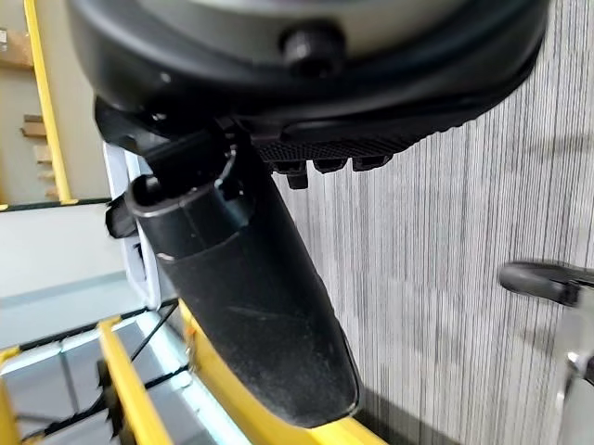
**Question:** From this vantage point, how far off is the spot at pixel column 326, row 413, in cm?
**Answer:** 10.4 cm, roughly.

**Question:** Please give distance of the spot at pixel column 478, row 385 from the spot at pixel column 246, row 275. Answer in cm.
**Answer:** approx 80.0 cm

**Question:** Estimate the distance between the camera and the spot at pixel column 277, row 369. Answer in cm.
**Answer:** That's 9.6 cm.

**Question:** Which is at a greater distance from the camera, the spot at pixel column 478, row 385 or the spot at pixel column 366, row 321?
**Answer:** The spot at pixel column 366, row 321 is further.

**Question:** Determine the distance from the spot at pixel column 462, row 417 to the spot at pixel column 366, row 321. Answer in cm.
**Answer:** Somewhere around 32.6 cm.

**Question:** What's the range from the camera to the spot at pixel column 246, row 275, in cm?
**Answer:** Depth: 8.2 cm.

**Question:** In this picture, how far from the camera is the spot at pixel column 462, row 417, in cm?
**Answer:** 69.2 cm or so.

**Question:** The spot at pixel column 226, row 303 is how far from the camera, in cm?
**Answer:** Around 8.4 cm.

